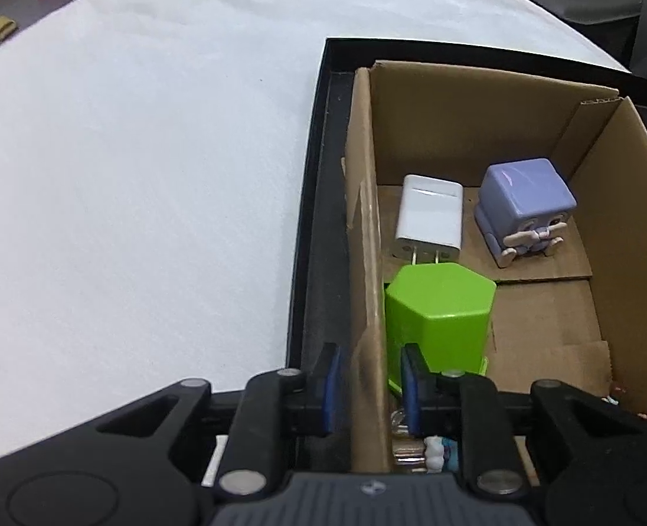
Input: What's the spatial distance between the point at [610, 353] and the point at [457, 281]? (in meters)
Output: 0.115m.
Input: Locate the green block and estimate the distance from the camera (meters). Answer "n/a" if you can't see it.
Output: [438, 313], 0.167m
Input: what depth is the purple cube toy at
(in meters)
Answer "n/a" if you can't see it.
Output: 0.205m.
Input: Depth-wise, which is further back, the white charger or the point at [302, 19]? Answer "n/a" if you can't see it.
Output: The point at [302, 19].
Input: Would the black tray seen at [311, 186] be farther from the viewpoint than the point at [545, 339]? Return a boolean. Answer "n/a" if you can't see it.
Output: True
